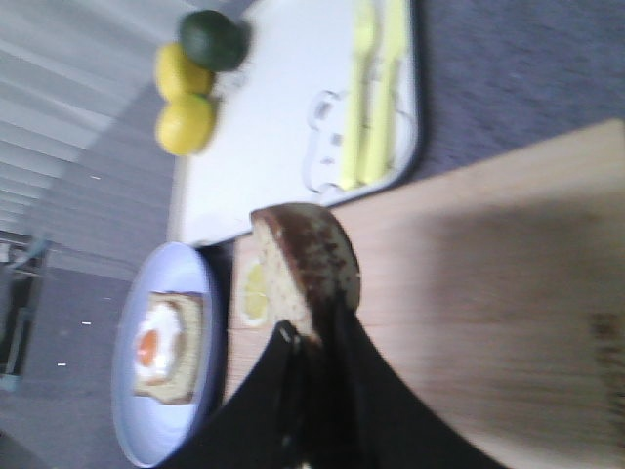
How far is point x=454, y=397 from where the picture was taken? Report lengths in millimeters. Return JSON.
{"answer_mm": 245}
Which one is more in the foreground, point x=496, y=266 or point x=323, y=450? Return JSON.
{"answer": "point x=323, y=450"}
Where along the depth axis is point x=229, y=156, counting from the camera? Report lengths in millimeters. Return JSON.
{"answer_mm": 536}
Is it the case that point x=524, y=366 lies farther from the camera than point x=384, y=438? Return JSON.
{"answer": true}
Judging from the image, how far is point x=524, y=366 from point x=454, y=397? Report lengths in millimeters. Return JSON.
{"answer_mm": 41}
Estimate depth: point x=284, y=446. Report lengths in millimeters. Return JSON.
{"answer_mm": 67}
Between point x=323, y=450 and point x=284, y=446, what's the distance? Report lengths in millimeters. Return JSON.
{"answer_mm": 32}
